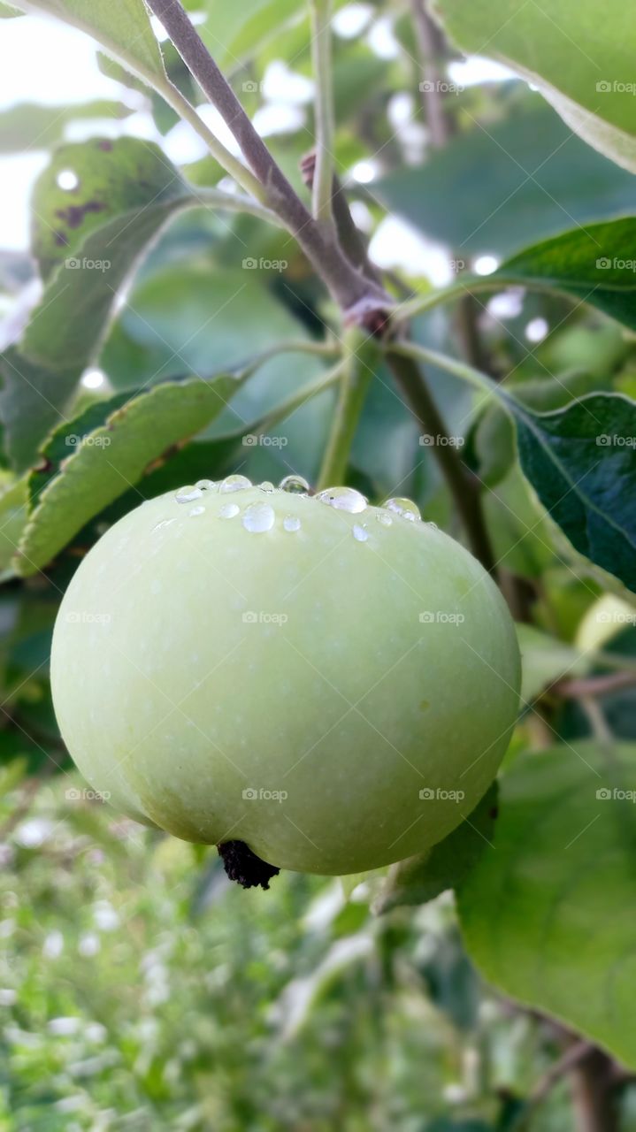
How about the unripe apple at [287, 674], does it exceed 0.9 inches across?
Yes
